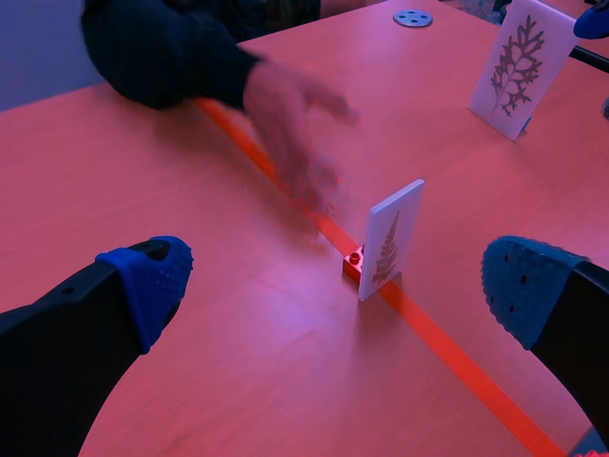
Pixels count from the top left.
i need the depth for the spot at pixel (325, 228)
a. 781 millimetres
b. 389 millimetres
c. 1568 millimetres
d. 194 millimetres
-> b
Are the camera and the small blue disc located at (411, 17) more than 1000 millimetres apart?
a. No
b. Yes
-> a
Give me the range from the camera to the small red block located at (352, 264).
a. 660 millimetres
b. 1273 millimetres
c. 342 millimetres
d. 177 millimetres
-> c
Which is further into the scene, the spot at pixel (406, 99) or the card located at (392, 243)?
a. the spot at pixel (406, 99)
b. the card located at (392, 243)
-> a
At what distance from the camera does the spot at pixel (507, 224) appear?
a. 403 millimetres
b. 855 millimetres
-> a
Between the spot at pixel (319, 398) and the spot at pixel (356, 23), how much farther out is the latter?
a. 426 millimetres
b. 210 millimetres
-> a
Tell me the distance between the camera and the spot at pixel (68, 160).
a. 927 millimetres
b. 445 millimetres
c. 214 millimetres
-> b
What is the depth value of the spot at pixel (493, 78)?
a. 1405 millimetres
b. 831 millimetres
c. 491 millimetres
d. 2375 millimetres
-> c
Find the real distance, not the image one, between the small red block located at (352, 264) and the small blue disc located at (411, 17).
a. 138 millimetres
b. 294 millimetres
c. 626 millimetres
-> c
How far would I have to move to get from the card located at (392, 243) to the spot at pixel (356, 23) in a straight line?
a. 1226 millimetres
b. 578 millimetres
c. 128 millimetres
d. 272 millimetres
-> b
